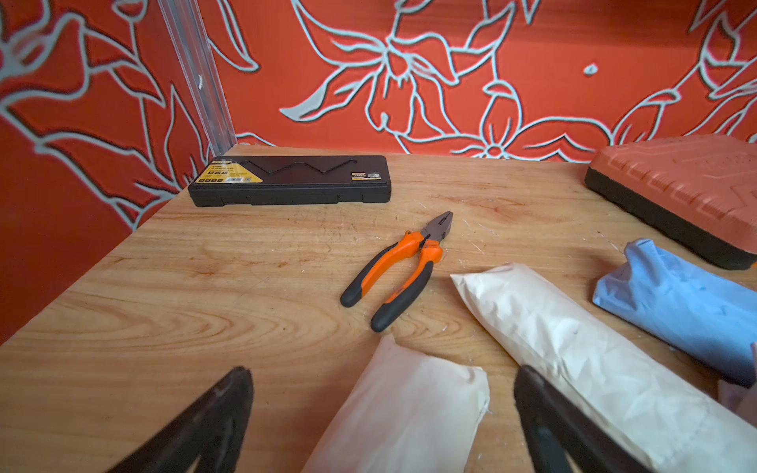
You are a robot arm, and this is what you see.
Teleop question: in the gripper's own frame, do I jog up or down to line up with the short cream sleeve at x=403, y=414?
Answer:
In gripper coordinates, the vertical direction toward the short cream sleeve at x=403, y=414 is down.
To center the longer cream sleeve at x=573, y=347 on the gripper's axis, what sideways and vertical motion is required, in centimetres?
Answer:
Move the gripper 11.1 centimetres to the right and 4.1 centimetres down.
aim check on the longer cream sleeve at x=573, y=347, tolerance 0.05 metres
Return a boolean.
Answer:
false
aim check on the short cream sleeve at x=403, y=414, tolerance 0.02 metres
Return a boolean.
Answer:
false
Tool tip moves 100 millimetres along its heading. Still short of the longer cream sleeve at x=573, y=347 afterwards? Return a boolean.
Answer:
false
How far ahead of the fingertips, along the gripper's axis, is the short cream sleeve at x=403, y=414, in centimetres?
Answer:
Roughly 1.4 centimetres ahead of the tips.
